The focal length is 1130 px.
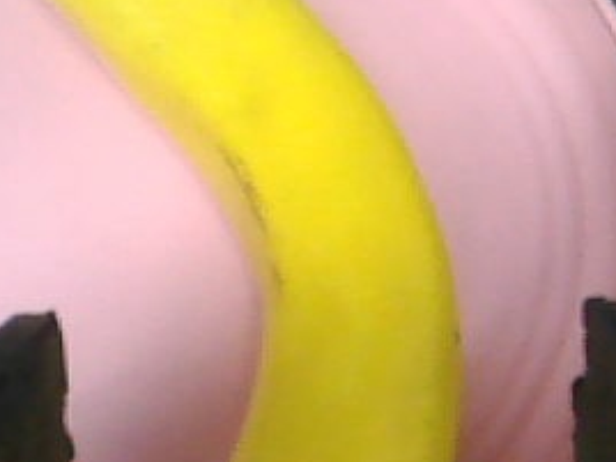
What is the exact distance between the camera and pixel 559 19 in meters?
0.25

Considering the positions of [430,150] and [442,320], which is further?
[430,150]

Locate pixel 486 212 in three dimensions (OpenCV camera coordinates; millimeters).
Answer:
(39, -4, 248)

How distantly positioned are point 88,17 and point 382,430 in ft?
0.35

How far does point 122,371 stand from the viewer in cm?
23.4

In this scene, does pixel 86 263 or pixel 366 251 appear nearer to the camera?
pixel 366 251

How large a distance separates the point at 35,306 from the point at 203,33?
69 millimetres

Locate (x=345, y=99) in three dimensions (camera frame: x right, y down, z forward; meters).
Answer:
(0.007, -0.025, 0.211)

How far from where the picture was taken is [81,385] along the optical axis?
0.761 feet

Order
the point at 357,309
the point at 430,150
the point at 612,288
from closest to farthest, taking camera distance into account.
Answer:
1. the point at 357,309
2. the point at 612,288
3. the point at 430,150

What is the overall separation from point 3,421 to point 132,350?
145 mm

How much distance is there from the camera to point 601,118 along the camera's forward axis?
0.25 m

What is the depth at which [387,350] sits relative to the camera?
0.19 m

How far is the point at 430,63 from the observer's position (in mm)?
262

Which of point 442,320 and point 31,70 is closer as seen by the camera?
point 442,320

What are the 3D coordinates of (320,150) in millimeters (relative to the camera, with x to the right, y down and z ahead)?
(2, -15, 205)

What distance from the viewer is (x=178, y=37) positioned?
0.715 feet

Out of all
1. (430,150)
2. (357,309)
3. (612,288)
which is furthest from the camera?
(430,150)

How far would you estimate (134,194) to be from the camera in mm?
250

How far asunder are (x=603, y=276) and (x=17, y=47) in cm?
14.1

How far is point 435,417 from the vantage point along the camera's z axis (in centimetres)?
19.2

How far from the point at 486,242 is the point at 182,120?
0.232 ft

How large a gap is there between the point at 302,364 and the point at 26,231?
0.08 meters
